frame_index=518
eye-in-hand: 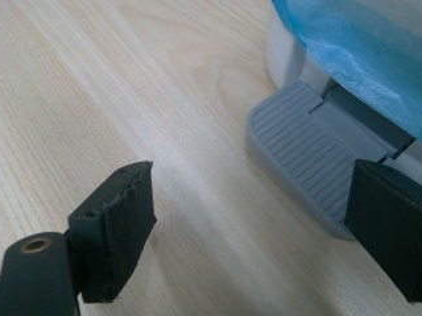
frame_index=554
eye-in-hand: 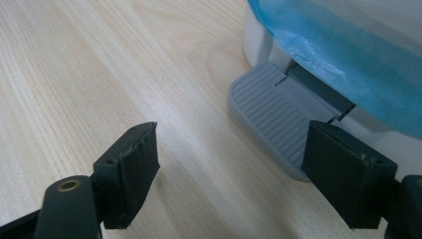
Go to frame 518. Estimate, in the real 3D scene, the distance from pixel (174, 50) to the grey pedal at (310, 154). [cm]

Somewhere around 10.4 cm.

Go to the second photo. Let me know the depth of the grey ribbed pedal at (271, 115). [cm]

11.5 cm from the camera.

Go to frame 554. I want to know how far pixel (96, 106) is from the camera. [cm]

Roughly 13.0 cm from the viewpoint.

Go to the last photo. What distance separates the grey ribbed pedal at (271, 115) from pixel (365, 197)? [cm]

I'd say 6.0 cm.

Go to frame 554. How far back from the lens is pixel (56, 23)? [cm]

Pixel (56, 23) sits about 17.0 cm away.

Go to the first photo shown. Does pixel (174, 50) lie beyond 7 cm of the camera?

yep

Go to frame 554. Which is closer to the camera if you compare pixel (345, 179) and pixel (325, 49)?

Closer: pixel (345, 179)

